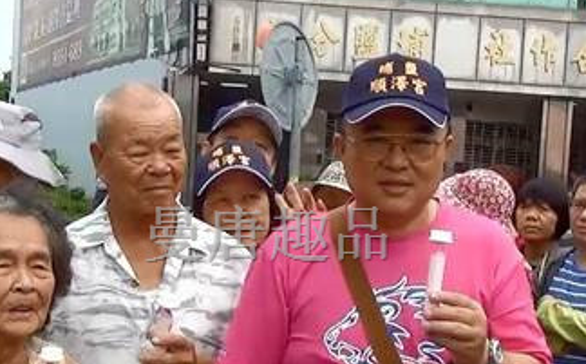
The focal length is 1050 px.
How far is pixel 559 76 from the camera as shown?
1658 centimetres

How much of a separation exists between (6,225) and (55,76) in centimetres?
2911

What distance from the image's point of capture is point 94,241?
7.93ft

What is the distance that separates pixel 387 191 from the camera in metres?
2.19

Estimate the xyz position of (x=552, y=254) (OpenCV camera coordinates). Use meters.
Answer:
(1.00, 0.28, 4.06)

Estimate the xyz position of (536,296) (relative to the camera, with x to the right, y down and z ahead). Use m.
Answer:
(0.89, 0.42, 3.87)

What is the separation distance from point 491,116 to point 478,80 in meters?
1.74

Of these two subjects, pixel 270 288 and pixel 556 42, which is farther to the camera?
pixel 556 42

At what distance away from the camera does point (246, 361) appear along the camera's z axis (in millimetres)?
2205

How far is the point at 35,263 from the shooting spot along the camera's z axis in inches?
81.8

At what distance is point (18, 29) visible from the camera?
38538mm

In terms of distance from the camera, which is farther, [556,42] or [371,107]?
[556,42]

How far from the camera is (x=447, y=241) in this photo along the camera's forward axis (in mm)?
2213

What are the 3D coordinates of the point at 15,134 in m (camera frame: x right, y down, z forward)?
(-0.82, -0.14, 3.09)

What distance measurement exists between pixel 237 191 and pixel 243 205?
0.05m

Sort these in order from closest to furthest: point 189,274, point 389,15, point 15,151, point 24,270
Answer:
point 24,270
point 189,274
point 15,151
point 389,15

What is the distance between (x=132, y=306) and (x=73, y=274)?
0.15 m

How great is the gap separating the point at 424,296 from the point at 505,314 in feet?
0.57

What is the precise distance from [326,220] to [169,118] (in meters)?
0.45

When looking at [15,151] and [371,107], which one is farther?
[15,151]

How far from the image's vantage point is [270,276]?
2234 millimetres

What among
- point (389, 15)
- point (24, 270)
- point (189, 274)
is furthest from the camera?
point (389, 15)

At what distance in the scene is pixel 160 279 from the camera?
7.97ft
